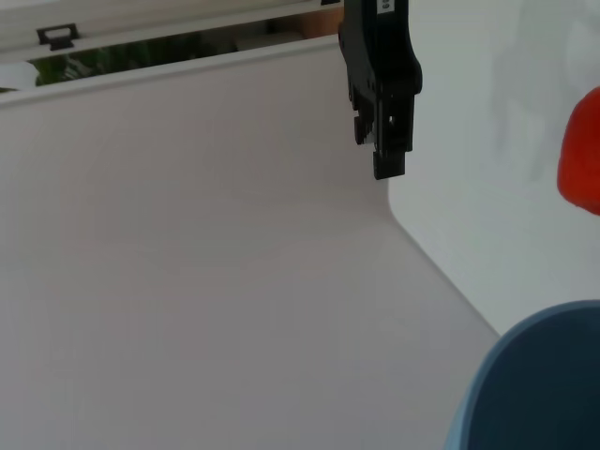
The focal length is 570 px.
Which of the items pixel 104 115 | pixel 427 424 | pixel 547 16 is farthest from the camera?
pixel 104 115

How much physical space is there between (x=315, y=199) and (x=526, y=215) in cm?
34.4

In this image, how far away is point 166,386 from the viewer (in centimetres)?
52.3

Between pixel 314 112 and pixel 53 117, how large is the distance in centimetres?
46.2

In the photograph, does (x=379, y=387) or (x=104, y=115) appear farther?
(x=104, y=115)

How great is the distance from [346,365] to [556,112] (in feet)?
0.922

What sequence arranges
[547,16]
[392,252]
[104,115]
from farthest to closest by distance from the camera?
[104,115] → [392,252] → [547,16]

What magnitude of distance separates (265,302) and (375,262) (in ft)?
0.454

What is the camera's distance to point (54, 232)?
73.3 cm

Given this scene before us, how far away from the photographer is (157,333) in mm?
579

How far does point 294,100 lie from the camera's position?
1050 mm

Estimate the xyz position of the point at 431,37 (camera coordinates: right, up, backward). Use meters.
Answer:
(0.130, 0.178, -0.541)

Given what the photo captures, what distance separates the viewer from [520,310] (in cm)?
51.0

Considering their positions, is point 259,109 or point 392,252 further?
point 259,109

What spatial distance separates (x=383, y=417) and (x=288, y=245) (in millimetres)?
260

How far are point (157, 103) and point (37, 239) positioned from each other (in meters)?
0.424

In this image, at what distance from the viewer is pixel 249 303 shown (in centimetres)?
60.9

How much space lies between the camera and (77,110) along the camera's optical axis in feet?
3.433

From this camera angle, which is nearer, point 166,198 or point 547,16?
point 547,16

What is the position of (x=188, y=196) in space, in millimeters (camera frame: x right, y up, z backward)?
(-145, 43, -793)

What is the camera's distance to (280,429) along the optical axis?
0.482m

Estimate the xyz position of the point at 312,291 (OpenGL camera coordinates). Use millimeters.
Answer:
(21, -69, -621)

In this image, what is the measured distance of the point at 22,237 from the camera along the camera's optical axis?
2.389ft
